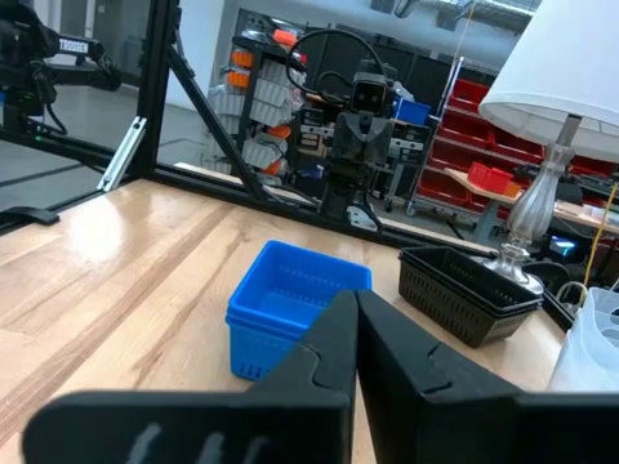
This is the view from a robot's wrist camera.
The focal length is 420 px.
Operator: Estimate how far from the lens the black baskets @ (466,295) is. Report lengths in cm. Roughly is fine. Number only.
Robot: 47
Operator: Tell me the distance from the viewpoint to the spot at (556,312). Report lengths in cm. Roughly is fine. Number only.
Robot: 63
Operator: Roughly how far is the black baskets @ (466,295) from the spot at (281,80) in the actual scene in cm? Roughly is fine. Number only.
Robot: 245
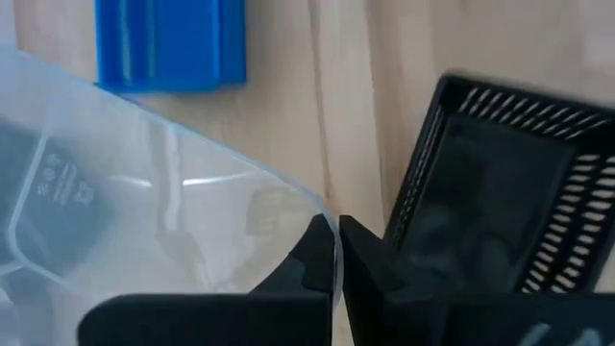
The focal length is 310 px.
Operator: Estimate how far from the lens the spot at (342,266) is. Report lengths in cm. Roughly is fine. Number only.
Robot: 9
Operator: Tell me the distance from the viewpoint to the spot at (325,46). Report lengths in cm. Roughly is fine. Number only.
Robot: 26
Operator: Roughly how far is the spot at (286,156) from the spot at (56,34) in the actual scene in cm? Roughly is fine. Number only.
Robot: 32
